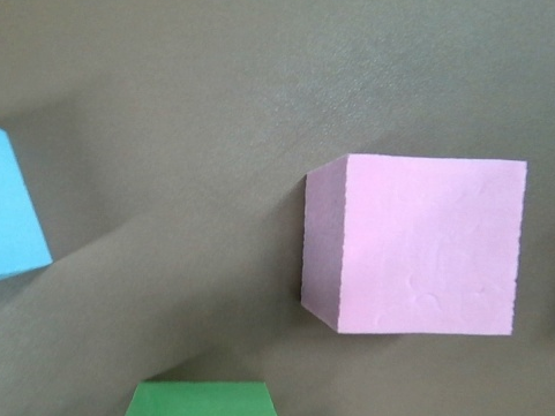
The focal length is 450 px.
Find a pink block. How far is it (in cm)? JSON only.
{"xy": [412, 239], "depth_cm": 14.6}
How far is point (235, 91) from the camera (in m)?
0.196
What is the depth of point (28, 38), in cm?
18.9
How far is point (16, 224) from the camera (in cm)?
17.5
